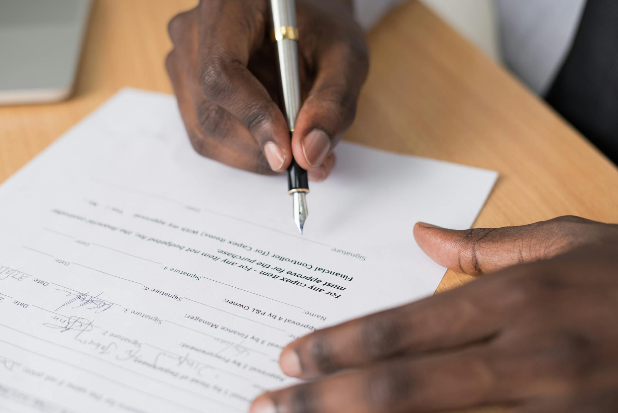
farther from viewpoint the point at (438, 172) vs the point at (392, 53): point at (392, 53)
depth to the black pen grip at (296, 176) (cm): 36.0
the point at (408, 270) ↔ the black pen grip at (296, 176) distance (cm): 7.1
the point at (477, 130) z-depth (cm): 43.4
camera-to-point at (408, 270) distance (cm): 34.0
